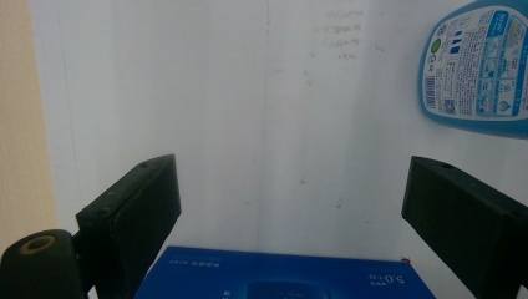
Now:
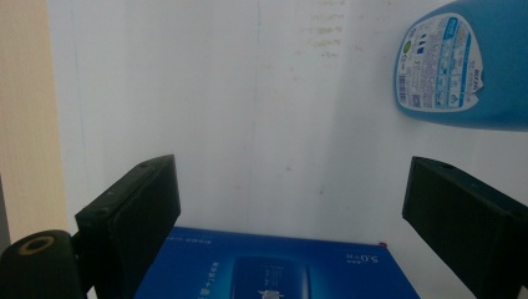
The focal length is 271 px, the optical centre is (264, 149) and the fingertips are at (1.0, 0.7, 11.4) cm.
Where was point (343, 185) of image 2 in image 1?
[362, 198]
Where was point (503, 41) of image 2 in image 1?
out of view
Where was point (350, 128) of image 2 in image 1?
[370, 137]
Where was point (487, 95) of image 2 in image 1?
out of view
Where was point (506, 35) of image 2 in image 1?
out of view
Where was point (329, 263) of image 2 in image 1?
[352, 286]
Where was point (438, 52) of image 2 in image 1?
[481, 52]
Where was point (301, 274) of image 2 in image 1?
out of view
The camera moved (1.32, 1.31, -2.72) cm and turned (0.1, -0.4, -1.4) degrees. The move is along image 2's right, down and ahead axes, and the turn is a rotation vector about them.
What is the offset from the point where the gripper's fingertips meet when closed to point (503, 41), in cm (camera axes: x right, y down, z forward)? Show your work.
In image 1: out of view, so can't triangulate
Depth by eye ≈ 14.8 cm
Right of the camera = (x − centre x) × depth ÷ focal length = (503 − 264) × 14.8 ÷ 271 = 13.1 cm
Down from the camera = (y − centre y) × depth ÷ focal length = (41 − 149) × 14.8 ÷ 271 = -5.9 cm
From the fingertips = (right, down, depth) − fingertips = (13.1, -5.9, 14.8) − (1.0, 0.7, 11.4) = (12.1, -6.6, 3.4) cm
Would closing now pinch that exact spot? no
